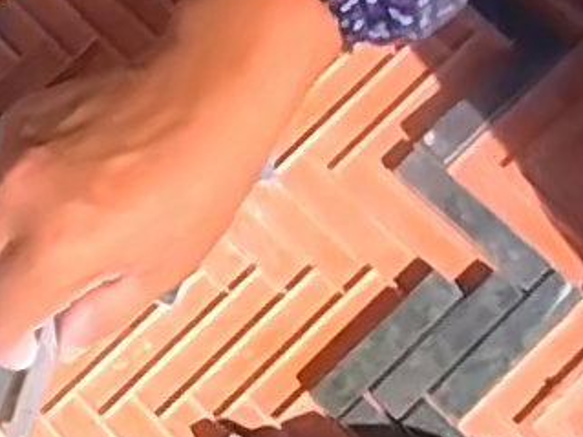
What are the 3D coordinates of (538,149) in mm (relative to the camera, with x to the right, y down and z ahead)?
(89, -25, 425)

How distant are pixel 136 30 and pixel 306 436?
167 mm

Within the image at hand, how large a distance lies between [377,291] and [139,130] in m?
0.123

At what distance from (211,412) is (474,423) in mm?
92

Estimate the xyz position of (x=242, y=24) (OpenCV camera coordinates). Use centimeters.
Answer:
(-1.6, -5.9, 33.8)

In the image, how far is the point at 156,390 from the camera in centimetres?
39.3

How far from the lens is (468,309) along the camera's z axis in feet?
1.319

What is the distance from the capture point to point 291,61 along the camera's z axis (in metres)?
0.342

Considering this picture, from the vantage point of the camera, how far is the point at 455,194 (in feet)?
1.347

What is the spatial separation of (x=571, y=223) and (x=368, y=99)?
86mm

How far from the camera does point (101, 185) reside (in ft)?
1.045

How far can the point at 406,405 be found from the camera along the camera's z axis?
0.393m

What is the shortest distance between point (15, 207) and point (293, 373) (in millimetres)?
129

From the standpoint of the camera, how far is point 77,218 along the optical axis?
0.315 m

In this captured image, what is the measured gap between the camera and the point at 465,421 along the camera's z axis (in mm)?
396

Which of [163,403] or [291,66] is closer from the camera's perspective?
[291,66]

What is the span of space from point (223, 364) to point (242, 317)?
0.062 feet

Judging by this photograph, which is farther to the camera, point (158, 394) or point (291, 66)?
point (158, 394)

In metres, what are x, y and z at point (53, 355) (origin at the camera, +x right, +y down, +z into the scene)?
(-0.082, 0.048, 0.371)

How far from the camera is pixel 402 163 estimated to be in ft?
1.364
